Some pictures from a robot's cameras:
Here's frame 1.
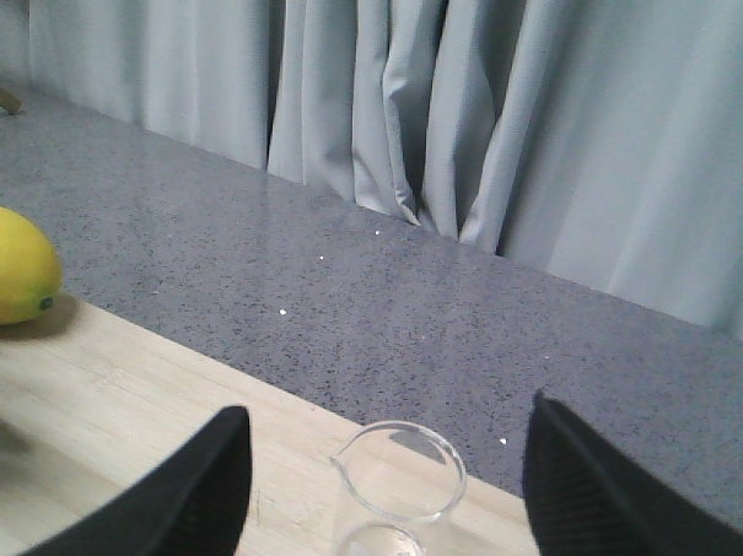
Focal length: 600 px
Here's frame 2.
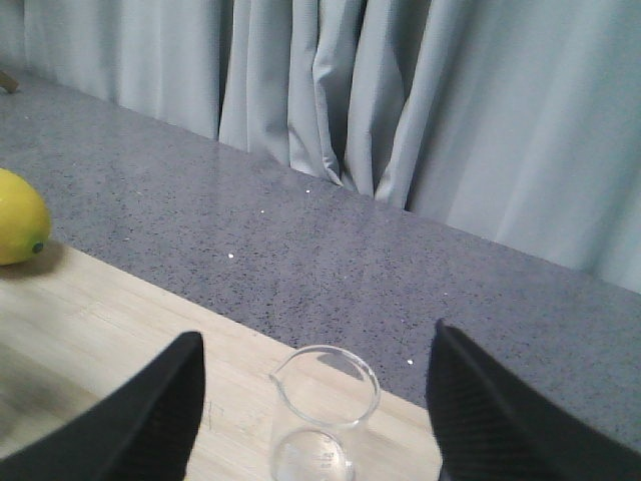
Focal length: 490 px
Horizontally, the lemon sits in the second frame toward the left.
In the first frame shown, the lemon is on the left.
